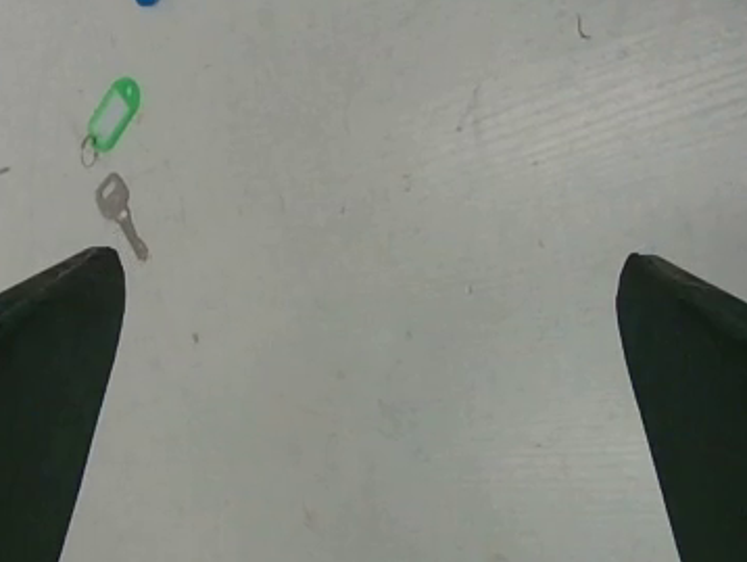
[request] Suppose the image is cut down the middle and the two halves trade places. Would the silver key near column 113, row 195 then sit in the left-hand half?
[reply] no
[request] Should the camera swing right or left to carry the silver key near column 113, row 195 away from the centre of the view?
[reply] right
